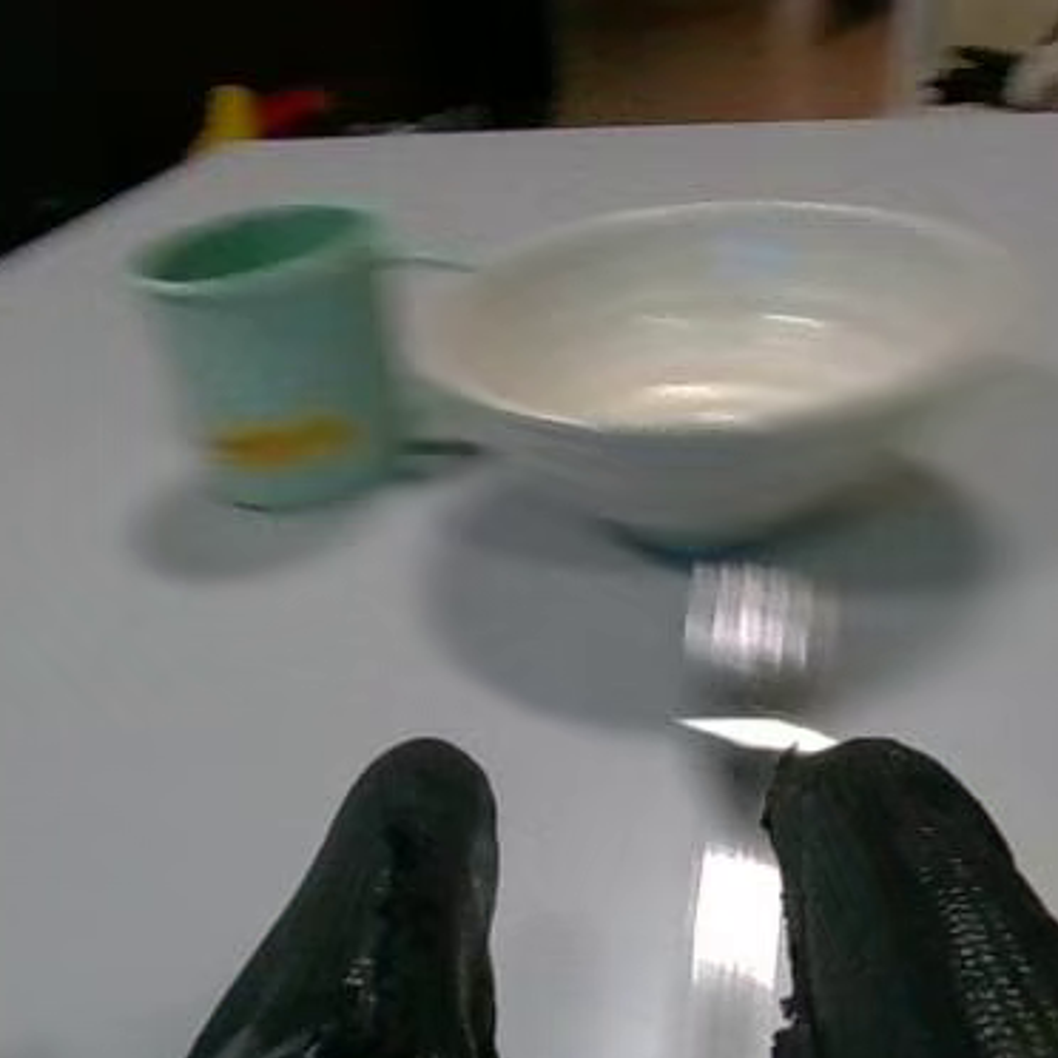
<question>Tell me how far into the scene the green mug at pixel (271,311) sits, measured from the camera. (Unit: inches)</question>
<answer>Around 14.1in.</answer>
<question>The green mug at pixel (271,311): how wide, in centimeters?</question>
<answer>Around 7.3cm, I'd say.</answer>
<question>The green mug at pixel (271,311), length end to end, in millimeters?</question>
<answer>My estimate is 107mm.</answer>
